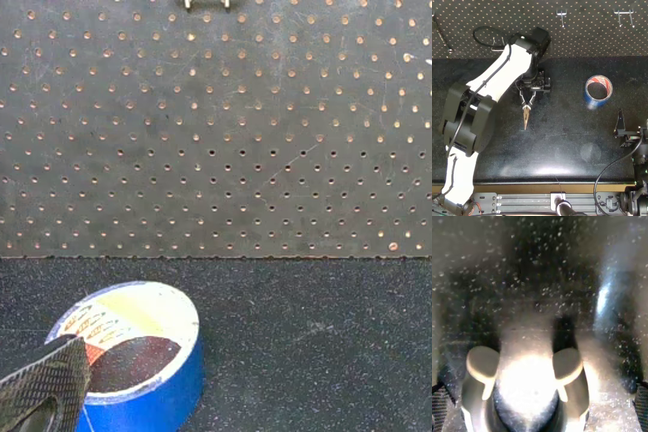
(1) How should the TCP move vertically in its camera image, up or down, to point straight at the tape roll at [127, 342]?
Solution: down
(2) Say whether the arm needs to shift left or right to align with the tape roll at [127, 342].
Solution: left
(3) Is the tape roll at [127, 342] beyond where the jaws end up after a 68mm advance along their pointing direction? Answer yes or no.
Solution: yes
